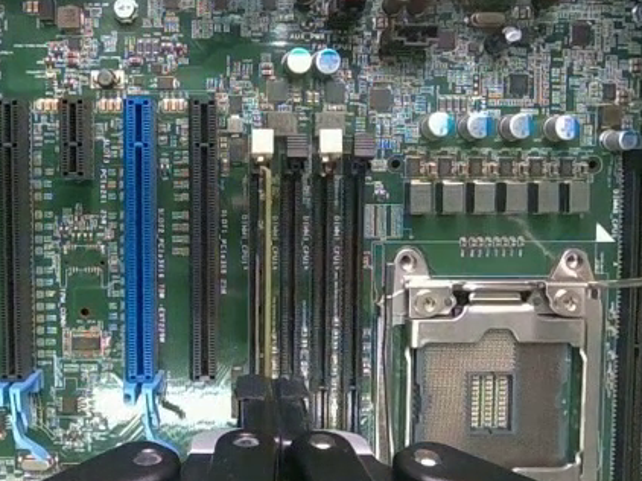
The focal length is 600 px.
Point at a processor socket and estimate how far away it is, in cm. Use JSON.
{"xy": [504, 370], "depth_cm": 19.9}
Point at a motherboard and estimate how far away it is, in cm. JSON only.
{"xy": [166, 184], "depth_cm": 19.8}
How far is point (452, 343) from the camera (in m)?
0.198
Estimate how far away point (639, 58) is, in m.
0.198
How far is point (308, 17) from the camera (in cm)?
19.6
